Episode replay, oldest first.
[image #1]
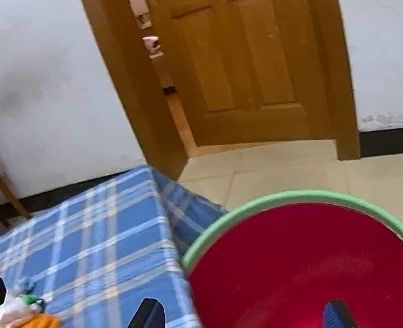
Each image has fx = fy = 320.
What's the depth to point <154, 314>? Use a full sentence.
Point <154, 314> is at a depth of 10cm.
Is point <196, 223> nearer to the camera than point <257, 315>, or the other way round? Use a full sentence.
In this photo, of point <257, 315> and point <196, 223>, the one closer to the camera is point <257, 315>.
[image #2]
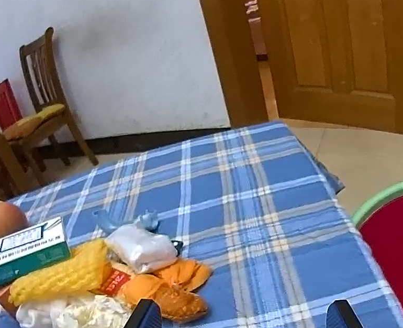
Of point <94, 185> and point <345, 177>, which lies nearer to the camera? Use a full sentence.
Between point <94, 185> and point <345, 177>, the lens is nearest to point <94, 185>.
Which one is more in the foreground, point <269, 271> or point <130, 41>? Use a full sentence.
From the camera's viewpoint, the closer of point <269, 271> and point <130, 41> is point <269, 271>.
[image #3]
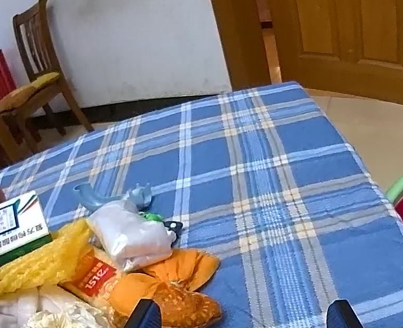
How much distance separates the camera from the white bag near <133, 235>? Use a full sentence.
Seen from the camera, the white bag near <133, 235> lies at a depth of 18cm.
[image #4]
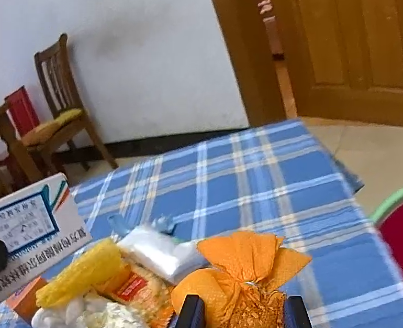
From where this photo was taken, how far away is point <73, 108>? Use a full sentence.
Measured from the camera, point <73, 108> is 188cm away.
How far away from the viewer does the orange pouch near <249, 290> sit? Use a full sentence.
The estimated depth of the orange pouch near <249, 290> from the camera is 12cm.
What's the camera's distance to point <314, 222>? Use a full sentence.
The distance between the lens and point <314, 222> is 26cm.
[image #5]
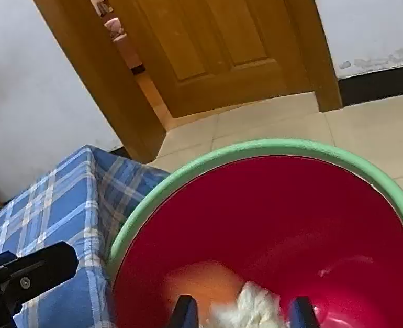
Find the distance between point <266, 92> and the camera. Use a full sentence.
Along the camera's viewing axis, point <266, 92> is 151cm out.
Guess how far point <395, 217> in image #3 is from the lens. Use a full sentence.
Relative to the camera, point <395, 217> in image #3 sits at a depth of 19cm.
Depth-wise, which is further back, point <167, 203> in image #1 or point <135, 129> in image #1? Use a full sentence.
Depth comparison of point <167, 203> in image #1 and point <135, 129> in image #1: the farther is point <135, 129> in image #1.
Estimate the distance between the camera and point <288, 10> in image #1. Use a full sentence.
The distance from the camera to point <288, 10> in image #1 comes out to 127cm.
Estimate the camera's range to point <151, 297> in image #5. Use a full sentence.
Seen from the camera, point <151, 297> in image #5 lies at a depth of 27cm.
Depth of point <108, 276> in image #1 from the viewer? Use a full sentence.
From the lens, point <108, 276> in image #1 is about 30cm away.
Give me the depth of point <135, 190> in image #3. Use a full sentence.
The camera depth at point <135, 190> in image #3 is 27cm.
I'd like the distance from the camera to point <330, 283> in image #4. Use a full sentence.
The depth of point <330, 283> in image #4 is 20cm.
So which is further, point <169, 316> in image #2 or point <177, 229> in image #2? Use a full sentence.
As for point <169, 316> in image #2 and point <177, 229> in image #2, the farther away is point <177, 229> in image #2.
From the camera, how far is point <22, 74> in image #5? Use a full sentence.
Point <22, 74> in image #5 appears at a camera distance of 133cm.
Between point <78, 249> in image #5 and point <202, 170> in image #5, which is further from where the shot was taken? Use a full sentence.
Of point <202, 170> in image #5 and point <78, 249> in image #5, the one with the larger depth is point <202, 170> in image #5.
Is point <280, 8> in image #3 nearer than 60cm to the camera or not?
no
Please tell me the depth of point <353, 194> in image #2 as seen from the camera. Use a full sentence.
The range from the camera to point <353, 194> in image #2 is 111cm.
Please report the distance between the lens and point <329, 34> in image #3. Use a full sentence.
In camera coordinates, point <329, 34> in image #3 has a depth of 139cm.
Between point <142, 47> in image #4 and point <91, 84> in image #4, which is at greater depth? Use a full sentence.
Comparing point <142, 47> in image #4 with point <91, 84> in image #4, the object at greater depth is point <91, 84> in image #4.
